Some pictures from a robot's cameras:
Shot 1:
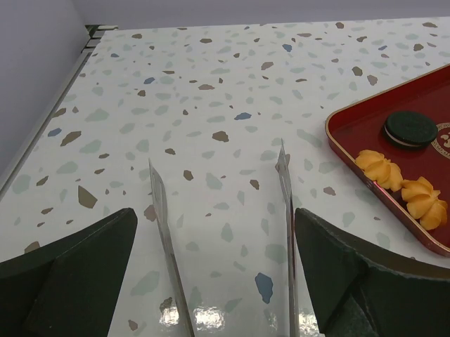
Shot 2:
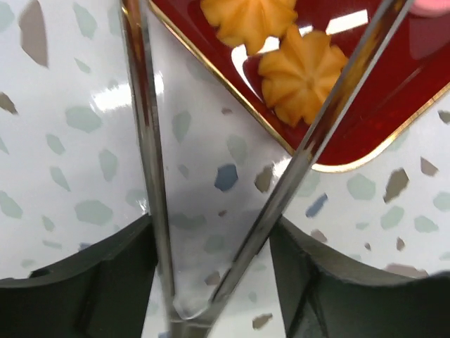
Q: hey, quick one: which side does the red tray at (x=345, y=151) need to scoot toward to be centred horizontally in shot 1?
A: left
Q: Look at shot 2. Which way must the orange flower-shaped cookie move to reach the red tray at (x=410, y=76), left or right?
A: right
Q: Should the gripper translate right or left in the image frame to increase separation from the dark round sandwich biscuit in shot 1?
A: left
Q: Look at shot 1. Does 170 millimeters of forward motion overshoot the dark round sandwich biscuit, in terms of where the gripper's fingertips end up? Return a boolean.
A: true
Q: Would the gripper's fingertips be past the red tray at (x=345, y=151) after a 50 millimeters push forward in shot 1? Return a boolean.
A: false
